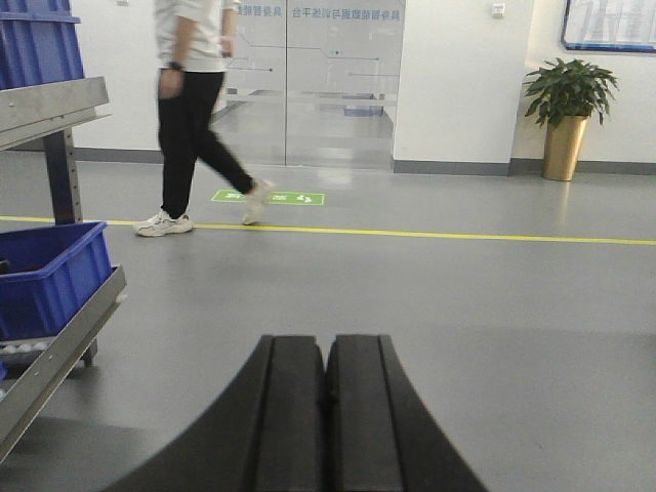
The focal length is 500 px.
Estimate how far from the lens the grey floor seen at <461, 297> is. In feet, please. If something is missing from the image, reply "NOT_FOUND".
6.8 ft

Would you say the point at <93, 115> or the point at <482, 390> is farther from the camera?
the point at <482, 390>

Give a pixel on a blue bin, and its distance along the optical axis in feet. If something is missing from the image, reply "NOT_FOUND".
<46, 278>, 3.6 ft

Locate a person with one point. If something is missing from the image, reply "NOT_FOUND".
<190, 103>

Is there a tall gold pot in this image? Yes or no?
yes

